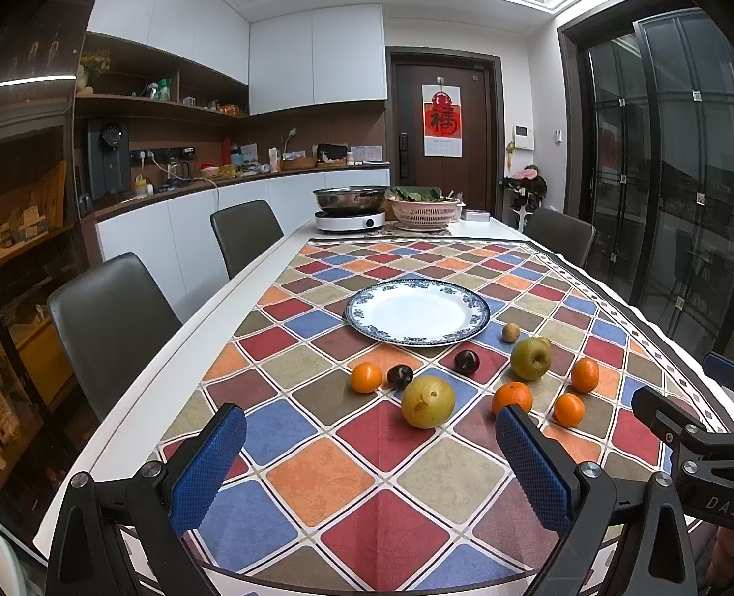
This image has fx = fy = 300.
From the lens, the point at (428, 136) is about 230.7 cm away.
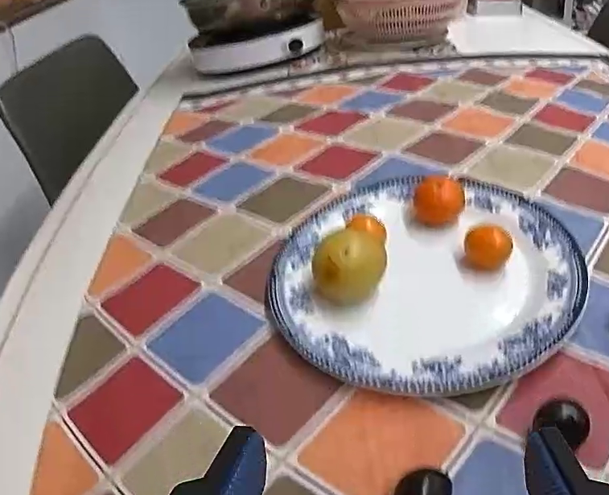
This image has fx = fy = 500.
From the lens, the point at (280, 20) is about 78.3 cm away.
